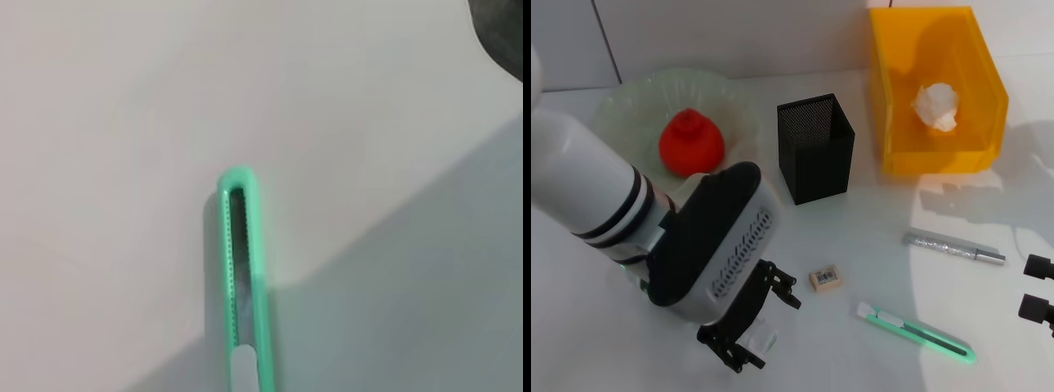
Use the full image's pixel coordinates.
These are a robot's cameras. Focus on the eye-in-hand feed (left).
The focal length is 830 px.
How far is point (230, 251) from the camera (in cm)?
29.7
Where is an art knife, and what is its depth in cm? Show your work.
Position in the image: (246, 355)
Edge pixels: (226, 334), (271, 332)
Apparent size = √((271 - 226)² + (334 - 332)²) = 45 px
Actual size ≈ 1.5 cm
Distance = focal length × actual size / apparent size = 830 × 1.5 / 45 = 27.7 cm
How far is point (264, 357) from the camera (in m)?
0.275
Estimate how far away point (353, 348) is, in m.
0.280
